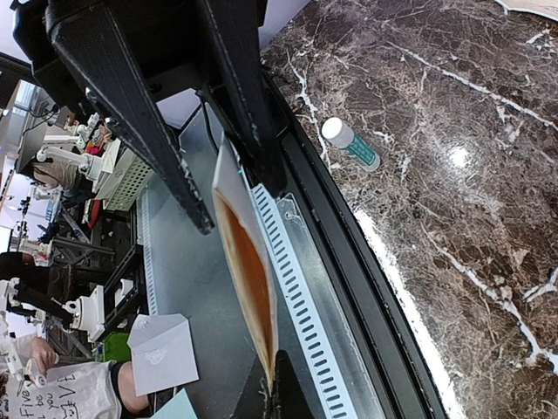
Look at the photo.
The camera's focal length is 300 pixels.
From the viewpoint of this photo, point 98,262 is 3.060 meters away.
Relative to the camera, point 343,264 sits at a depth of 0.324 meters.
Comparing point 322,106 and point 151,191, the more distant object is point 151,191.
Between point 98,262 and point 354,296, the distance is 3.502 meters.
